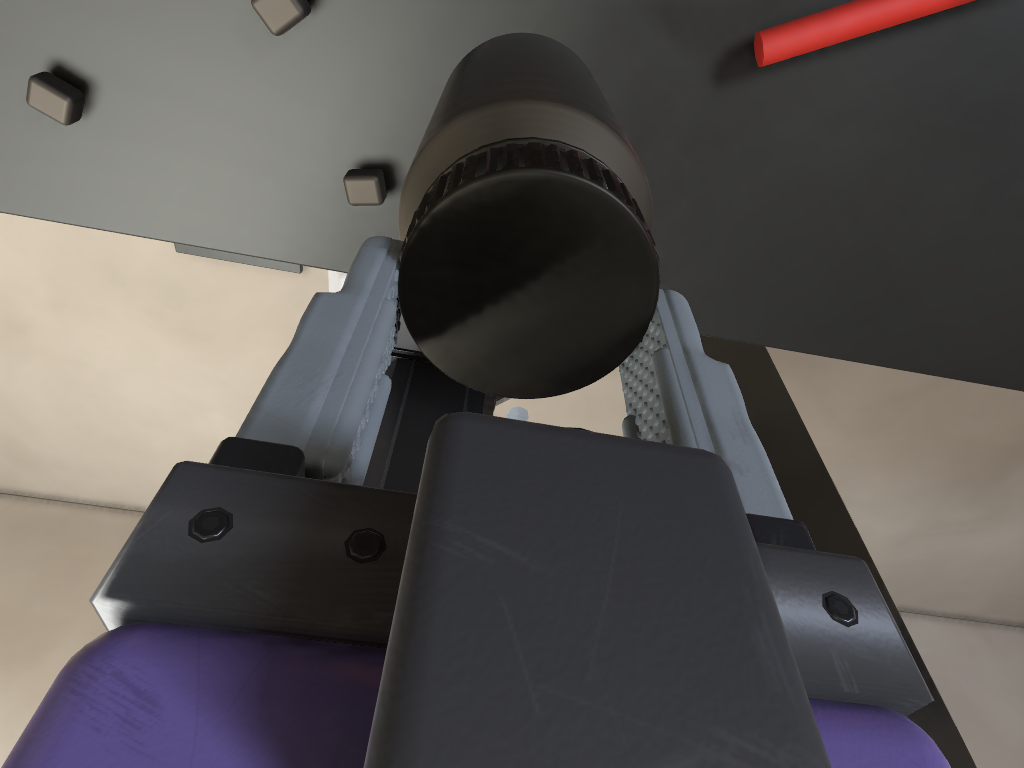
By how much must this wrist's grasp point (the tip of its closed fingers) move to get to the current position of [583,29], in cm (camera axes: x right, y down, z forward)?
(4.1, -19.2, 18.5)

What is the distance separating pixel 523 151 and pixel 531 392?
0.062 m

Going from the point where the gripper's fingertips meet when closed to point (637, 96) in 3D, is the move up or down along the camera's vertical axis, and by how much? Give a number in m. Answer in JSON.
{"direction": "up", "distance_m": 0.164}

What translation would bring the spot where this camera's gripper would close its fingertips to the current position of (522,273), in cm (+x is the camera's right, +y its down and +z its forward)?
(0.0, -0.5, -2.2)

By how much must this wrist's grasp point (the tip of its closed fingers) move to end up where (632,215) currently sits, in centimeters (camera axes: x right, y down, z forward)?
(2.5, -1.6, -3.0)

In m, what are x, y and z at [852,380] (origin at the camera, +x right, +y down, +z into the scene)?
(0.893, -0.009, 1.490)

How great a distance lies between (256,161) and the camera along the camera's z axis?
15.78 inches

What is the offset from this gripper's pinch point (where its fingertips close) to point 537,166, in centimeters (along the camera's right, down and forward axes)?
(0.3, -2.5, -3.6)

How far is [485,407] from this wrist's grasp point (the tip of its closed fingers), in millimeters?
939

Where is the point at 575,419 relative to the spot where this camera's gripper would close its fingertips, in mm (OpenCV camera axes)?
(178, 122, 1460)

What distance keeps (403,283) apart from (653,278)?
0.060m

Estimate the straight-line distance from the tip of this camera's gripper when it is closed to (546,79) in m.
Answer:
0.068

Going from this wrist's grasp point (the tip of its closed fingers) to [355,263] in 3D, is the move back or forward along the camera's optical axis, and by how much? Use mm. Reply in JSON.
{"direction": "back", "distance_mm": 25}

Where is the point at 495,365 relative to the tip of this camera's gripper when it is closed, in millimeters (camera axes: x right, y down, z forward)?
(-7, 16, -5)

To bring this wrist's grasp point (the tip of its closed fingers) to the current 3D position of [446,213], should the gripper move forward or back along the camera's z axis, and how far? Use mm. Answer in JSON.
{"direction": "back", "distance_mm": 31}

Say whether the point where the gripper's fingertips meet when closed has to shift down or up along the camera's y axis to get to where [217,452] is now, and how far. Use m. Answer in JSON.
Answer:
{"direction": "down", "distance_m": 0.031}

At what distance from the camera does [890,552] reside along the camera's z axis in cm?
199.1

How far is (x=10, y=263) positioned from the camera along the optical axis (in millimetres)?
1343

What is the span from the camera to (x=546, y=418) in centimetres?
161.8

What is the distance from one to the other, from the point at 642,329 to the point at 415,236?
0.199 feet
